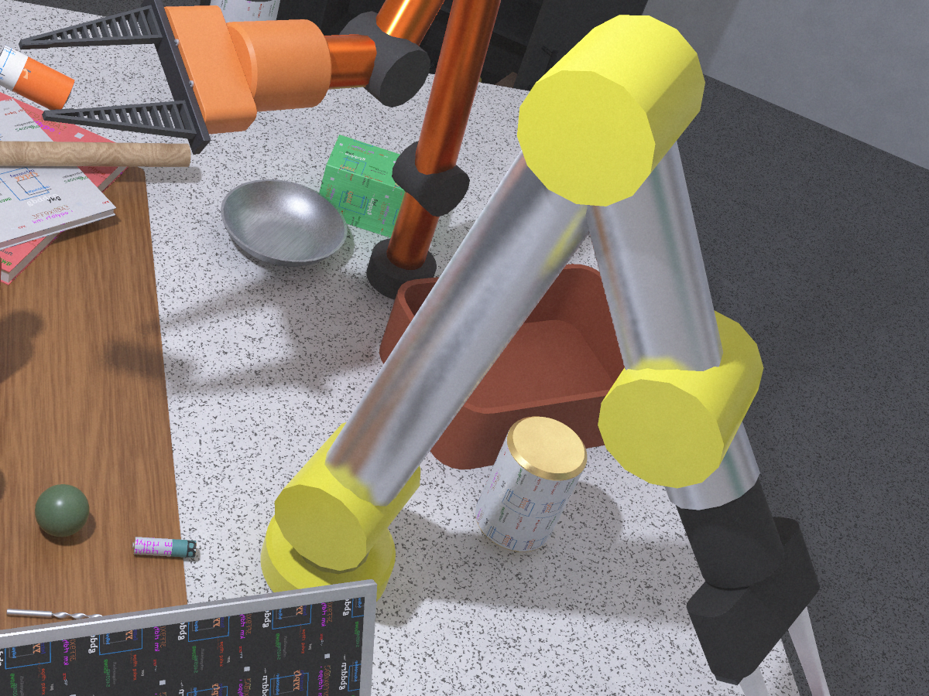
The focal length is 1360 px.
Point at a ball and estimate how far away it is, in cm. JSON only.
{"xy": [62, 510], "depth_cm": 108.7}
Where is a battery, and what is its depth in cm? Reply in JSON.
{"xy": [34, 80], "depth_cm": 91.4}
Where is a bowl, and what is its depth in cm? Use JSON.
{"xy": [283, 222], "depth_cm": 148.1}
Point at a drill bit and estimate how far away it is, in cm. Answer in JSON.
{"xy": [47, 614], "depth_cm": 105.4}
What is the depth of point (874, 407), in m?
2.970
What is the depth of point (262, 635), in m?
0.907
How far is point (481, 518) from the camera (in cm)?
123.6
